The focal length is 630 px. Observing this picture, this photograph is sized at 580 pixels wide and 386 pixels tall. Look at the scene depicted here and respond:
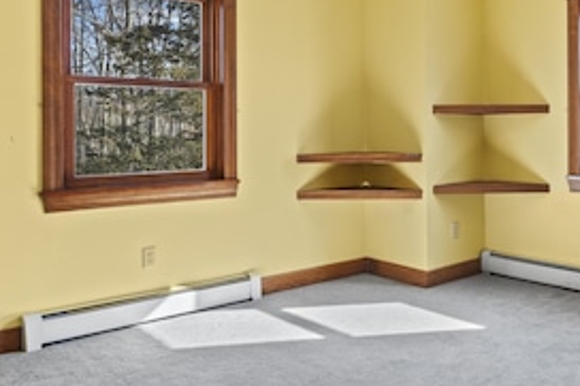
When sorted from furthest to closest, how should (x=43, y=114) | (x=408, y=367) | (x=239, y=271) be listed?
1. (x=239, y=271)
2. (x=43, y=114)
3. (x=408, y=367)

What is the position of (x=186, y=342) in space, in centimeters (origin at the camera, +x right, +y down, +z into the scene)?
(-51, 79, 375)

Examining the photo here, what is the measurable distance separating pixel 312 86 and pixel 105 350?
7.21 feet

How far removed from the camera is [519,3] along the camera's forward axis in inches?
175

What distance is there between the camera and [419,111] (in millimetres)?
4486

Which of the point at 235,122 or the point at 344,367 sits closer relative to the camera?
the point at 344,367

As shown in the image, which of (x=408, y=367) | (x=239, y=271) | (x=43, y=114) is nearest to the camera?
(x=408, y=367)

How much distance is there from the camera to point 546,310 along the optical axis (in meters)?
3.79

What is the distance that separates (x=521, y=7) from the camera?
443 centimetres

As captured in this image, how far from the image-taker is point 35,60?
12.4 feet

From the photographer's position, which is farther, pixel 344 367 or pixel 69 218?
pixel 69 218

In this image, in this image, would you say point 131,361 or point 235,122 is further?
point 235,122

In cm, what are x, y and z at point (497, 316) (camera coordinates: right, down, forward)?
(127, 76, 375)

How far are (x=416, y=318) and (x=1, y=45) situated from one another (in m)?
2.71

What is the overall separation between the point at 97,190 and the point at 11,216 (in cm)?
43

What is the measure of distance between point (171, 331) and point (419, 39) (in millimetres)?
2505

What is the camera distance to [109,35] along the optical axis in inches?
161

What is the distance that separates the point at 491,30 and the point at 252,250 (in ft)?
8.03

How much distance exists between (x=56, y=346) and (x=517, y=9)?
12.1 ft

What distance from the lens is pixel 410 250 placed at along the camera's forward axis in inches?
184

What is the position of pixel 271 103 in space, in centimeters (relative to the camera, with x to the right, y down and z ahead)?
(-10, -64, 458)

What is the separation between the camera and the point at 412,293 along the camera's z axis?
440cm

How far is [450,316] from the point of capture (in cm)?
382
